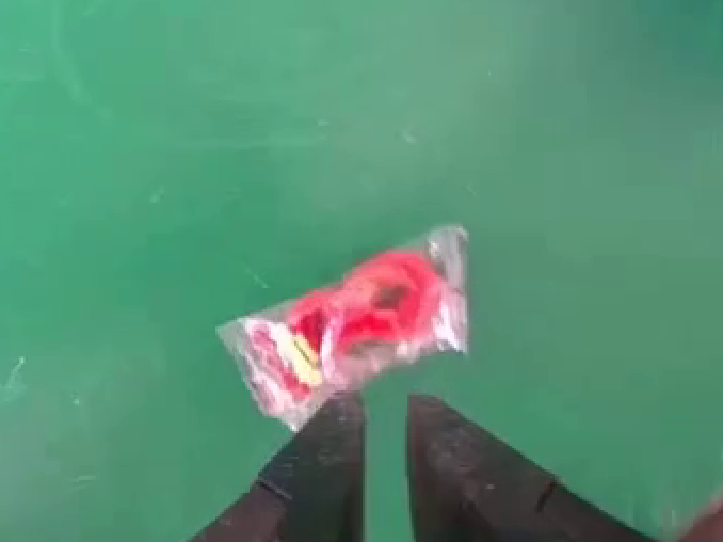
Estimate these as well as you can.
Depth to the red candy at pixel (x=352, y=323), please. -> 201 millimetres
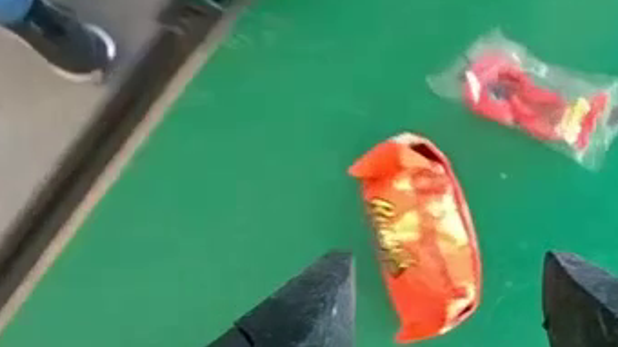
Depth to the orange candy at pixel (x=420, y=238), please. -> 222 millimetres
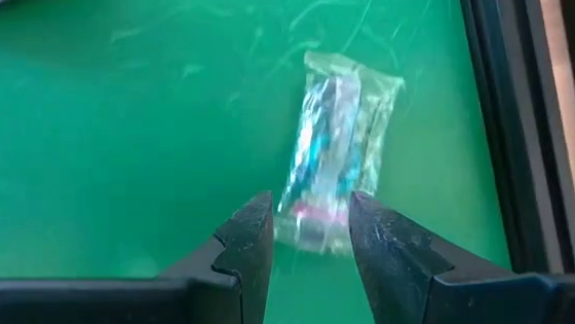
Depth to the spot at (x=465, y=135), please. -> 144 millimetres
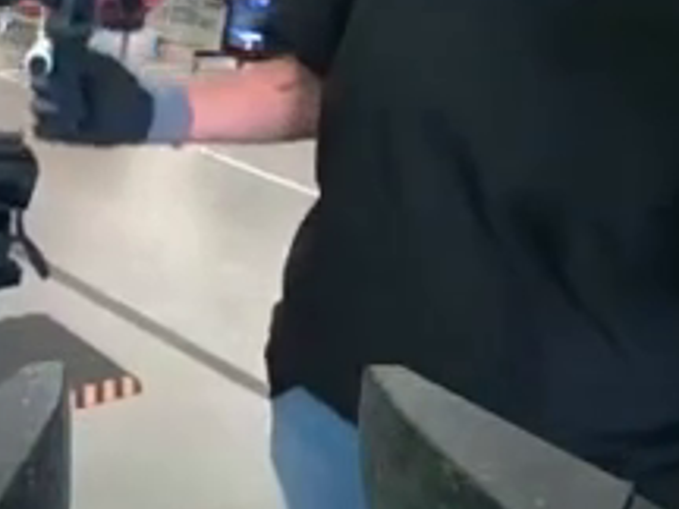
Depth to the spot at (x=620, y=215), please. -> 698 millimetres
